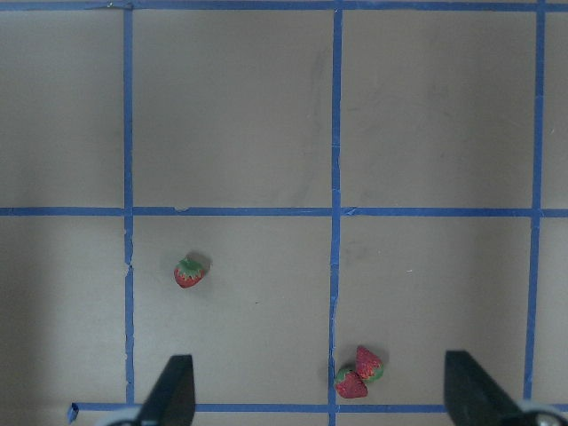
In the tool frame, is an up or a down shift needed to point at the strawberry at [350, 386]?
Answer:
You'd move down.
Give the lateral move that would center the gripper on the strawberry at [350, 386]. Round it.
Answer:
Just about 6 centimeters to the right.
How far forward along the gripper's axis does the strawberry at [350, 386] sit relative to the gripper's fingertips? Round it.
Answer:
Something like 29 centimeters.
